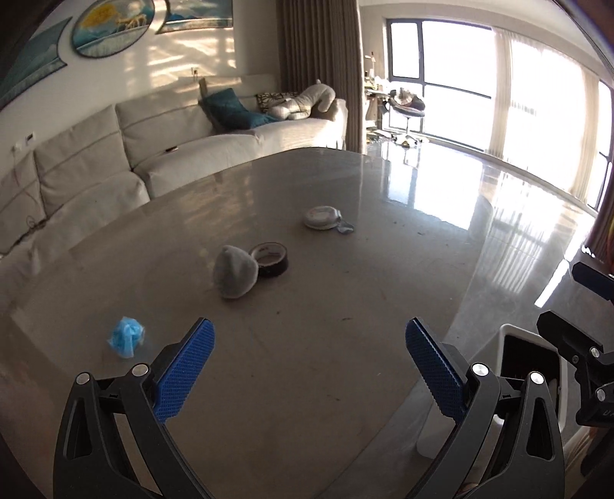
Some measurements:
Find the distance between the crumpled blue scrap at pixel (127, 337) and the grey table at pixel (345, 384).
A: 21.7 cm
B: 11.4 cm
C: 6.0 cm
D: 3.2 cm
A: 21.7 cm
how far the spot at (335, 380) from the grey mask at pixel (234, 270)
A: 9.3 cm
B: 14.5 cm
B: 14.5 cm
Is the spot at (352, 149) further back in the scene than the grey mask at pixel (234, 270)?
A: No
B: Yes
B: Yes
